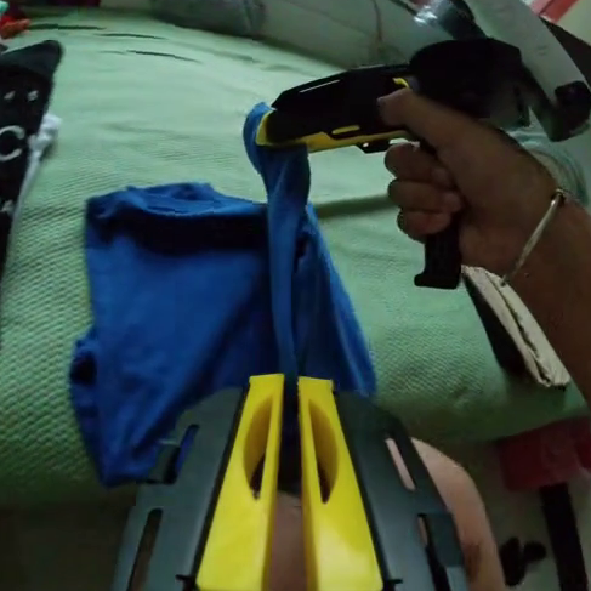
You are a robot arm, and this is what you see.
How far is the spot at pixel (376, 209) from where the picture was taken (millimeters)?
585
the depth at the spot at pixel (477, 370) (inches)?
18.0
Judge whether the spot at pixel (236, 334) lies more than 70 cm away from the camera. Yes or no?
No.
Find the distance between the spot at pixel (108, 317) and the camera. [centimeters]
27.4
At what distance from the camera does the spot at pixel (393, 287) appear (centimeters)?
47.6
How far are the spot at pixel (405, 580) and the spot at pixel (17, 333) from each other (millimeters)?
332
